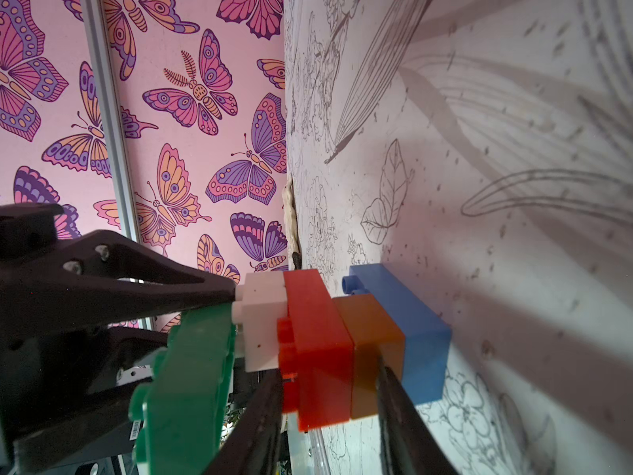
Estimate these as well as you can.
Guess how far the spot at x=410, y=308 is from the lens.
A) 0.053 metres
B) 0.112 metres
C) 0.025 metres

B

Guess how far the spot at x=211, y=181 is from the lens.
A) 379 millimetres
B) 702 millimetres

B

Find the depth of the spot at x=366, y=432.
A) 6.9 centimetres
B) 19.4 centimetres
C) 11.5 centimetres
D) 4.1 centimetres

B

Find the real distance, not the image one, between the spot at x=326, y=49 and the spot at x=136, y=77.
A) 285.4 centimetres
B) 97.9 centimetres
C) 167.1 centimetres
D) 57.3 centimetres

D

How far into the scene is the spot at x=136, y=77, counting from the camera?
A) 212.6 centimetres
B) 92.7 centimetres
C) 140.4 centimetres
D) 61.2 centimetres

D

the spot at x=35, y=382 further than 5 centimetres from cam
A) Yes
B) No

A

